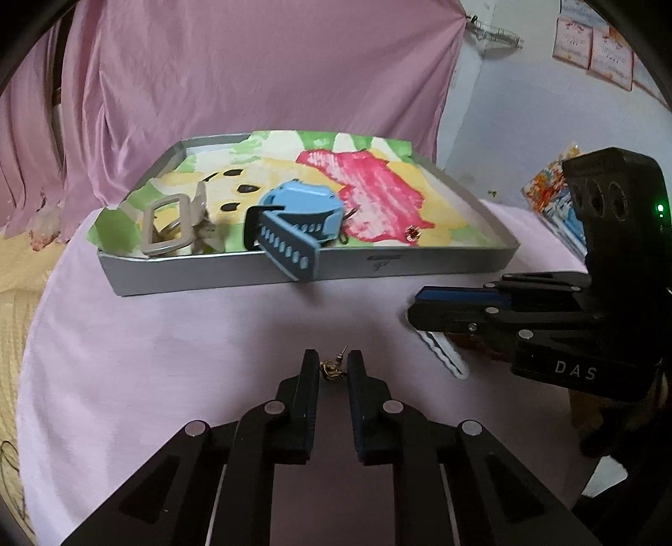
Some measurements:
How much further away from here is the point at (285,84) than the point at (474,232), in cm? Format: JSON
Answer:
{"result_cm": 40.8}
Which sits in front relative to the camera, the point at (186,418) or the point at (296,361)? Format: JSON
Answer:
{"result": "point at (186,418)"}
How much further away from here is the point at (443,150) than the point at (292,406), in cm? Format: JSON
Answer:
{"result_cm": 107.2}
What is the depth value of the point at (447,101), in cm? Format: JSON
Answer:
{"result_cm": 91.9}
